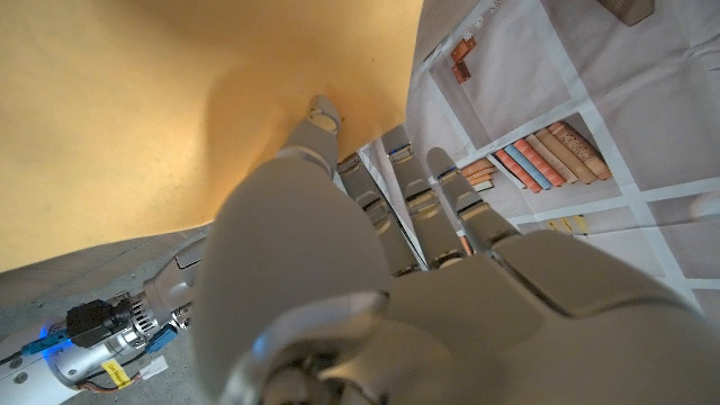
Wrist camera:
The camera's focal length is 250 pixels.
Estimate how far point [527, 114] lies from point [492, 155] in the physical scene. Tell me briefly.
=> Just about 0.096 m.
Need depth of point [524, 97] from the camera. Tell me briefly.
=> Roughly 0.411 m.
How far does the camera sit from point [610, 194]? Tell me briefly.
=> 0.389 m.
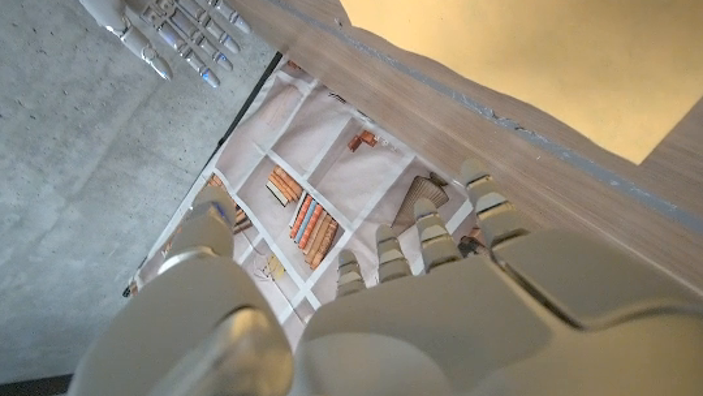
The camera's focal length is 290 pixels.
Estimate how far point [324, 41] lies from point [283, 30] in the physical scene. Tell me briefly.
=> Just about 0.207 m.
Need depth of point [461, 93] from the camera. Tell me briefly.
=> Roughly 0.307 m.
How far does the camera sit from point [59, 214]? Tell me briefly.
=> 0.831 m.
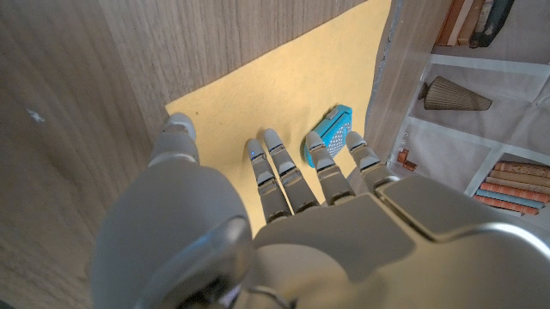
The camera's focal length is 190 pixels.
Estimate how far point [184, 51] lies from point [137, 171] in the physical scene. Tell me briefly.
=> Just about 0.084 m.
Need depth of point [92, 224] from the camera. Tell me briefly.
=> Roughly 0.133 m.
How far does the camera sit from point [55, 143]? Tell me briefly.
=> 0.104 m.
